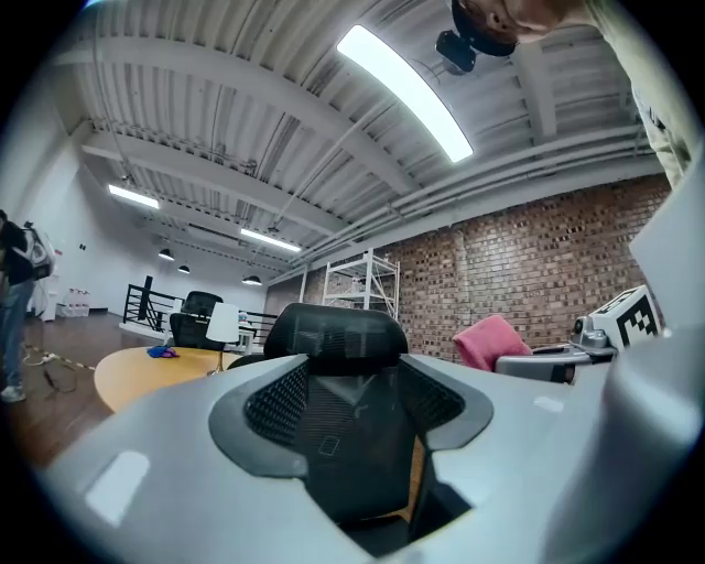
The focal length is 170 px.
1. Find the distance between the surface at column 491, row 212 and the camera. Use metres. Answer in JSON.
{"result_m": 1.52}
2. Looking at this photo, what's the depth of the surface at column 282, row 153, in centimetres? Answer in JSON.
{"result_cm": 171}
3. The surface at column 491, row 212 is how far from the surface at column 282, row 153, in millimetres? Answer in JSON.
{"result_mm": 2603}
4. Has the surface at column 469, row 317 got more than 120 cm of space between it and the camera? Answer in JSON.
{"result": true}
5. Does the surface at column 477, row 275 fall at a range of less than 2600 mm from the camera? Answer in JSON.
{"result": true}
